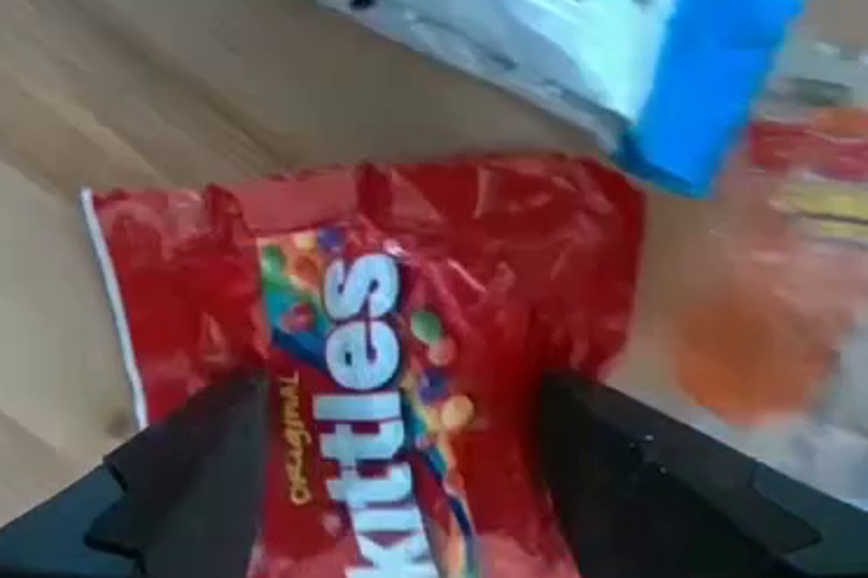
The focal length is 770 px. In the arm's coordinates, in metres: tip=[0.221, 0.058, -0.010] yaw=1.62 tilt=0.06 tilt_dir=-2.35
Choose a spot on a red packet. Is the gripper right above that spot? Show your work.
Red packet: pixel (409, 283)
Going straight down, the gripper lands at: (424, 410)
Error right in the image ≈ -0.002 m
Error up in the image ≈ 0.020 m
Image right, in the arm's axes = (cos(yaw), sin(yaw)) = (cos(1.62), sin(1.62)) = (-0.049, 0.999)
Image up, in the arm's axes = (-sin(yaw), cos(yaw)) = (-0.999, -0.049)
Move = error right * image right + error up * image up = -0.002 * (-0.049, 0.999) + 0.020 * (-0.999, -0.049) = (-0.020, -0.003) m
Target = tip + move = (0.221, 0.058) + (-0.020, -0.003) = (0.201, 0.055) m
Distance to move = sqrt((-0.020)^2 + (-0.003)^2) = 0.02022 m
Lined up (within 0.02 m)? 0.02022 >= 0.02, so no
